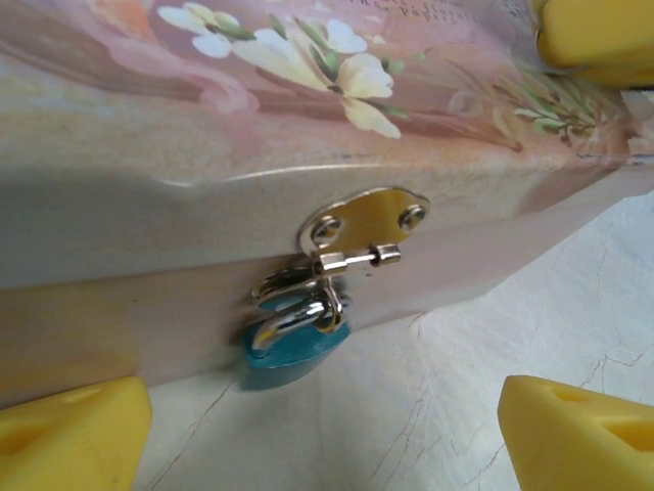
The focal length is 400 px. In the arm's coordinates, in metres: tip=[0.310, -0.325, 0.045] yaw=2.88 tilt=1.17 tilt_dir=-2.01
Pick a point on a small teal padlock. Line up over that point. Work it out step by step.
Small teal padlock: pixel (297, 354)
Spot straight below the gripper: (288, 428)
Offset right in the picture ≈ -0.007 m (measured parallel to the ground, though from here the point appears right of the landing spot)
Offset up in the picture ≈ 0.011 m
Picture right, in the arm's axes = (cos(yaw), sin(yaw)) = (cos(2.88), sin(2.88)) = (-0.966, 0.259)
Picture up, in the arm's axes = (-sin(yaw), cos(yaw)) = (-0.259, -0.966)
Move = offset right · picture right + offset up · picture up = -0.007 · (-0.966, 0.259) + 0.011 · (-0.259, -0.966) = (0.004, -0.012) m
Target = tip + move = (0.310, -0.325) + (0.004, -0.012) = (0.314, -0.337) m
Distance to move = √(0.004² + (-0.012)²) = 0.013 m
Lined up before the move (within 0.02 m)? 0.013 < 0.02, so yes
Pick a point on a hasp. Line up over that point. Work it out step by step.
Hasp: pixel (363, 227)
Spot straight below the gripper: (288, 428)
Offset right in the picture ≈ -0.011 m (measured parallel to the ground, though from here the point appears right of the landing spot)
Offset up in the picture ≈ 0.013 m
Picture right, in the arm's axes = (cos(yaw), sin(yaw)) = (cos(2.88), sin(2.88)) = (-0.966, 0.259)
Picture up, in the arm's axes = (-sin(yaw), cos(yaw)) = (-0.259, -0.966)
Move = offset right · picture right + offset up · picture up = -0.011 · (-0.966, 0.259) + 0.013 · (-0.259, -0.966) = (0.007, -0.015) m
Target = tip + move = (0.310, -0.325) + (0.007, -0.015) = (0.317, -0.340) m
Distance to move = √(0.007² + (-0.015)²) = 0.017 m
Lined up before the move (within 0.02 m)? 0.017 < 0.02, so yes
